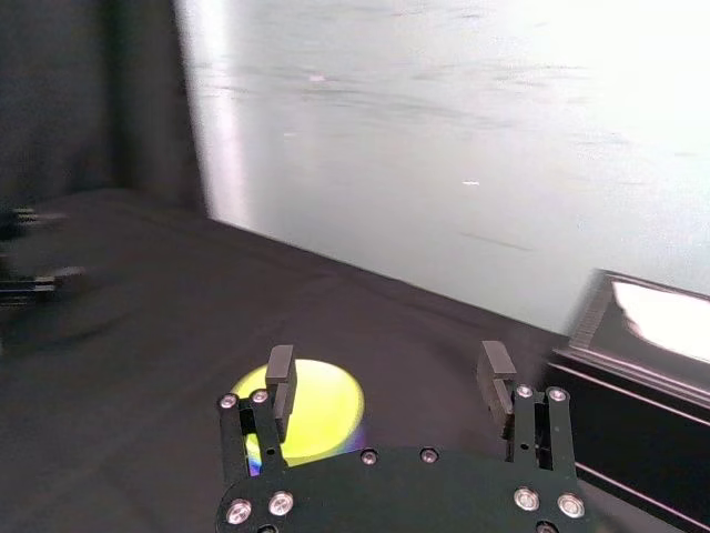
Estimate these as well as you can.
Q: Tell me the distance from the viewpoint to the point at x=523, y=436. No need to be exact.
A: Approx. 146 millimeters.
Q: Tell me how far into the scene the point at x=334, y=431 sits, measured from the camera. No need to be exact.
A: Approx. 201 millimeters.
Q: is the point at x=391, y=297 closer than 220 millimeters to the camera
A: No.
